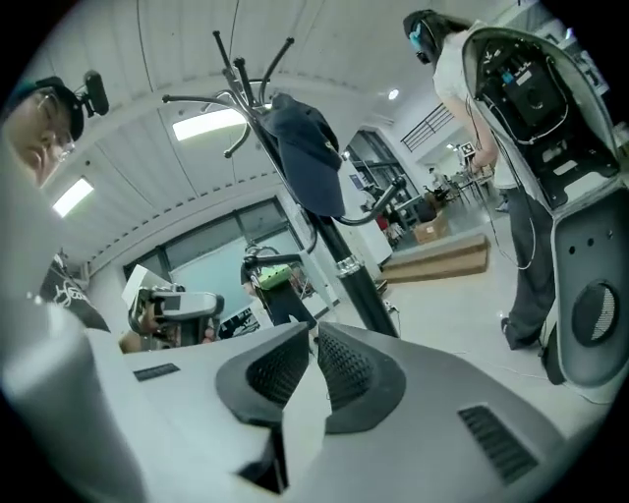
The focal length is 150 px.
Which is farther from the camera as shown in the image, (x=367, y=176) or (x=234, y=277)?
(x=367, y=176)

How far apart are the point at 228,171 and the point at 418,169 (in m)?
6.201

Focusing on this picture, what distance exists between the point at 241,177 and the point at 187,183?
3.074 feet

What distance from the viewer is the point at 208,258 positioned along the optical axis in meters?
2.442

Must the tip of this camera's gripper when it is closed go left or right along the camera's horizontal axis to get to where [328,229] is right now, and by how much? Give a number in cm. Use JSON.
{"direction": "right", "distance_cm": 3.2}

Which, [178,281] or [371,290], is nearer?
[371,290]

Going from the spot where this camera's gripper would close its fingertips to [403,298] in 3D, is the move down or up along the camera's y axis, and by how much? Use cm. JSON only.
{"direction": "down", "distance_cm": 55.0}

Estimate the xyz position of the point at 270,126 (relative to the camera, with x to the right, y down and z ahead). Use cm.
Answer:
(-6.2, -18.2, 17.5)

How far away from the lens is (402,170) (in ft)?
16.570

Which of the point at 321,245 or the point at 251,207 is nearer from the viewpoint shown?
the point at 321,245

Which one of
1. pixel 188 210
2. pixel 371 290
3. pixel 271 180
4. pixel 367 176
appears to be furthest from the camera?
pixel 367 176

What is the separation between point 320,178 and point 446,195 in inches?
231.89

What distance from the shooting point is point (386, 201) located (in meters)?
0.192

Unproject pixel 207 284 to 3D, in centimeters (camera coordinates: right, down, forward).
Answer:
(-191.5, 62.2, 233.5)

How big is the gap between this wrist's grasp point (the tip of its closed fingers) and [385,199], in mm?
187

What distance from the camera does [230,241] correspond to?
2654 mm

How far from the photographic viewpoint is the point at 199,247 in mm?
2419

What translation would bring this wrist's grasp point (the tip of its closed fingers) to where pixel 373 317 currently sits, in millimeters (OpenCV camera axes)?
(108, 59, 117)

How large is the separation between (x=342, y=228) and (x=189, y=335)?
8.549 ft

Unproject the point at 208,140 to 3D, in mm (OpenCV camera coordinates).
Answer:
(-1293, -1359, 1361)

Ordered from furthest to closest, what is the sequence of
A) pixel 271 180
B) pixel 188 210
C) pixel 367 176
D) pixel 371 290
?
pixel 367 176, pixel 271 180, pixel 188 210, pixel 371 290

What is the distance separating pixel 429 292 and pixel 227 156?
2.024 m

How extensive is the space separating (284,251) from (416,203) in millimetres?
2852

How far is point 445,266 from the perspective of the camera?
1478 mm

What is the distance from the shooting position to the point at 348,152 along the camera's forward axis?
160.28 inches

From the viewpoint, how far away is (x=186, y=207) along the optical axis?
2.071 m

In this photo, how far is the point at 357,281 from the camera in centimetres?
22.2
